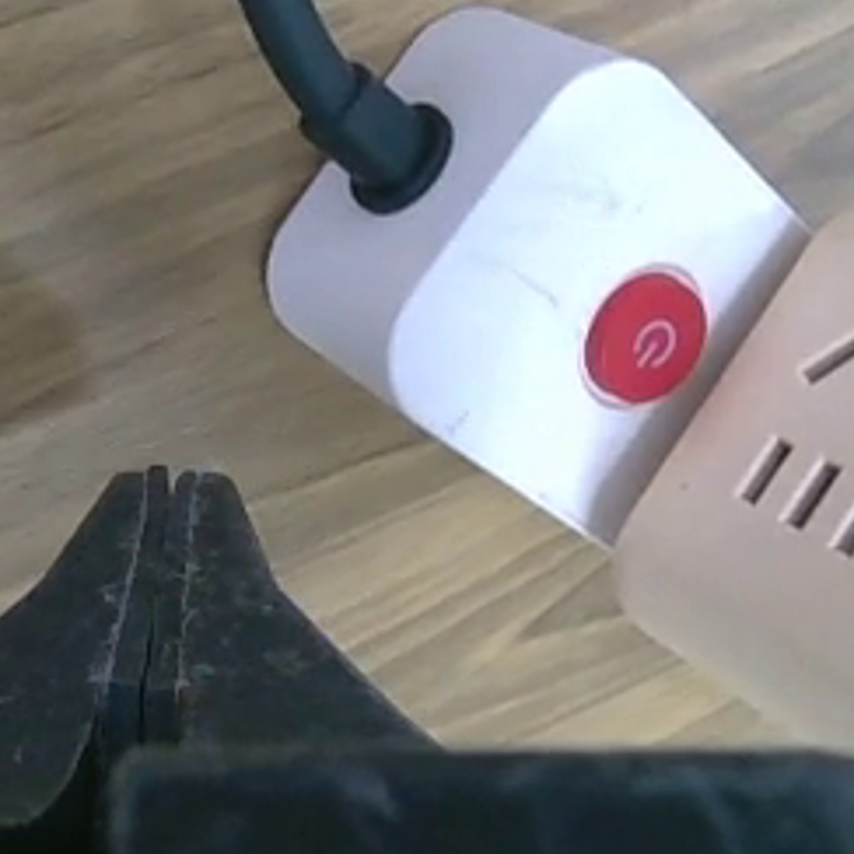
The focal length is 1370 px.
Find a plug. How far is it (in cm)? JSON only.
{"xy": [554, 306], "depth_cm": 14.5}
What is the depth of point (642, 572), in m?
0.151
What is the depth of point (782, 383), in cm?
14.6
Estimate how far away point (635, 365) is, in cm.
15.2
